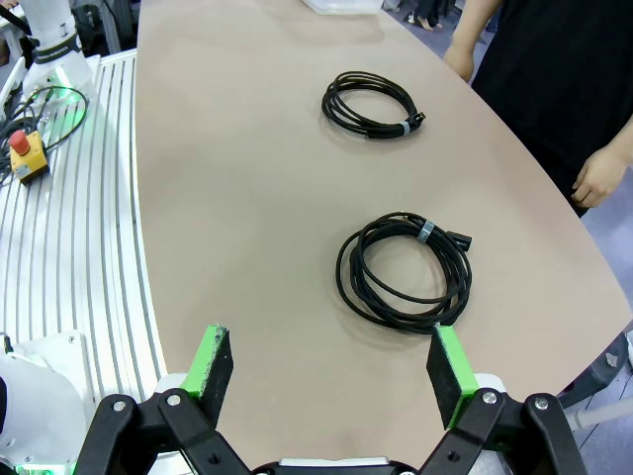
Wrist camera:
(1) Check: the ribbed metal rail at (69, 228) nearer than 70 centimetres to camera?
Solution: yes
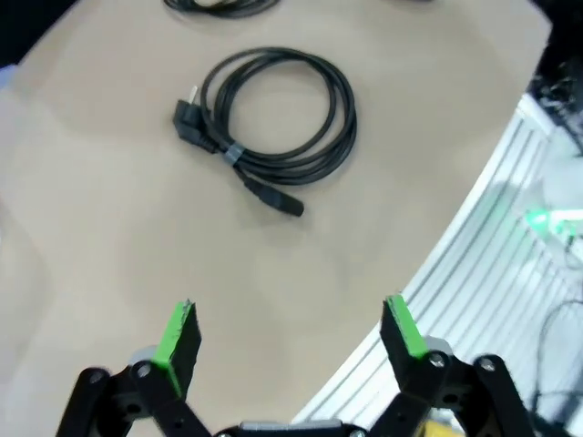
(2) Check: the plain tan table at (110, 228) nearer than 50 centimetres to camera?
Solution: yes
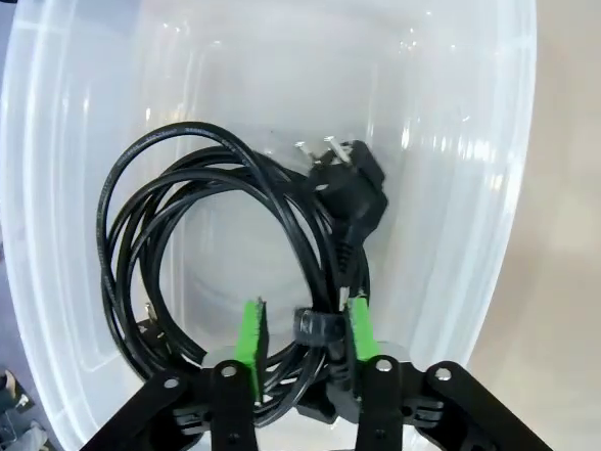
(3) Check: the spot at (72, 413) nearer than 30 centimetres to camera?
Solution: yes
